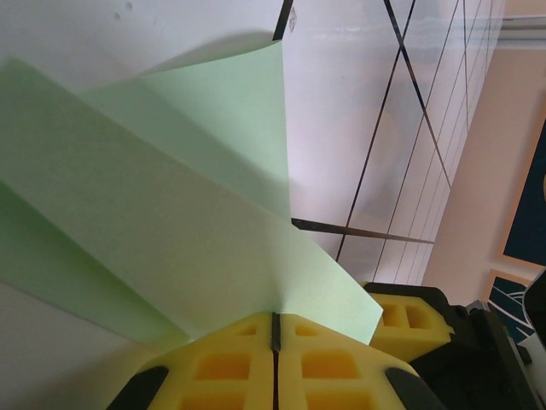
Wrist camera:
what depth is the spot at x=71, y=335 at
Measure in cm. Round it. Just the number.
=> 6
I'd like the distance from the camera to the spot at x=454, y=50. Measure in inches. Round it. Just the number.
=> 11
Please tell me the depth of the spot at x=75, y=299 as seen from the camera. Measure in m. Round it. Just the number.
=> 0.06
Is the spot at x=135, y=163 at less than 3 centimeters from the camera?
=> No
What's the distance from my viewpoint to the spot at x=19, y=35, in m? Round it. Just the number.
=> 0.04
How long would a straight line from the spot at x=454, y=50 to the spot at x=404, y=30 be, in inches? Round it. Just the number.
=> 6
